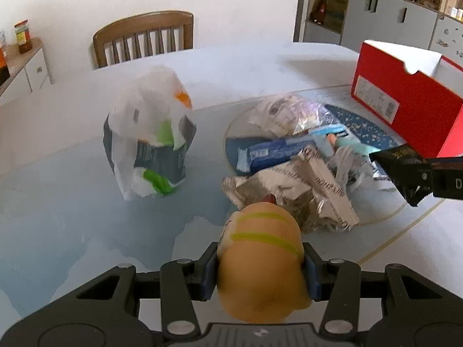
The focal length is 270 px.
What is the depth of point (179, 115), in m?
0.207
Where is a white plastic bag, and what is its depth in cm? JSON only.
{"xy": [152, 136], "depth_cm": 19.5}
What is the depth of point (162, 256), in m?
0.206
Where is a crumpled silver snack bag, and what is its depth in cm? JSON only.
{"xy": [299, 193], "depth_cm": 19.9}
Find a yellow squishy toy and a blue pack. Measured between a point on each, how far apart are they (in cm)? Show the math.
Yellow squishy toy: at (263, 268), depth ≈ 11.0 cm
Blue pack: at (274, 153), depth ≈ 27.4 cm
Offset in the image plane ≈ 6.9 cm
Depth offset = 27.4 − 11.0 = 16.4 cm
Straight-line distance = √(offset in the image plane² + depth offset²) = √(6.9² + 16.4²) = 17.8 cm
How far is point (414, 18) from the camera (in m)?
1.629
